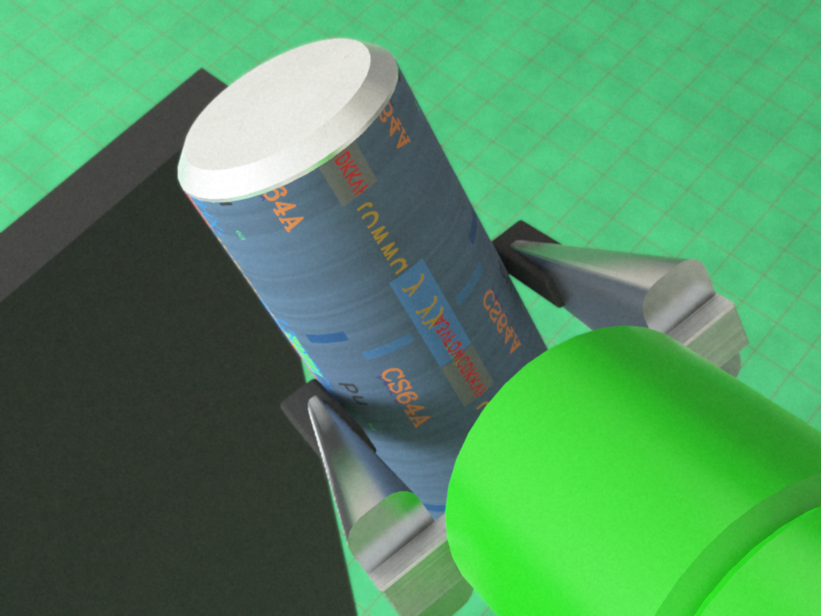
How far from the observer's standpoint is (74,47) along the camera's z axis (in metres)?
1.601

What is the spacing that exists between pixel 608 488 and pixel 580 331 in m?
1.185

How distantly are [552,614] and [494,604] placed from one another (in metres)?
0.024

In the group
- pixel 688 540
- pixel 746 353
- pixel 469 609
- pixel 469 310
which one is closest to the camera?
pixel 688 540

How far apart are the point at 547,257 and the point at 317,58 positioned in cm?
6.8

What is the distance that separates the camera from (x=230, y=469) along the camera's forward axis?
0.571m

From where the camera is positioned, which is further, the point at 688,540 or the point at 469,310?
the point at 469,310

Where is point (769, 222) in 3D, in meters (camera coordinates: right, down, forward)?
(0.426, -0.101, 1.429)

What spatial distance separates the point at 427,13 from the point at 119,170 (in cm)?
128.3

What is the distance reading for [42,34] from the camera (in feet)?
5.301

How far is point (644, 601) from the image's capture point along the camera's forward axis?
173 mm

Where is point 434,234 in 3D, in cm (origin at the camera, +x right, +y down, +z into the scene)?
(0.5, -1.6, 25.6)

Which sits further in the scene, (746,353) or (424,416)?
(746,353)

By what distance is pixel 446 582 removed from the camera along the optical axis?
9.15 inches

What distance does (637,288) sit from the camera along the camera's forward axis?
239mm

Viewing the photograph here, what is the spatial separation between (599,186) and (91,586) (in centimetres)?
104.3

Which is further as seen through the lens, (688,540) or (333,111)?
(333,111)

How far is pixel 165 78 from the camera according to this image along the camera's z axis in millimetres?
1570

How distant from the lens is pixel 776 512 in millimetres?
172

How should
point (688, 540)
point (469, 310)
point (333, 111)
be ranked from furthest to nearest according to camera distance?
point (469, 310) → point (333, 111) → point (688, 540)

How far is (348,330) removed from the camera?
0.854 feet

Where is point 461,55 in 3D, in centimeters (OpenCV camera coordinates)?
(6.7, -33.0, 157.6)

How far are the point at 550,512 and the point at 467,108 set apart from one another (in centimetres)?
136.8
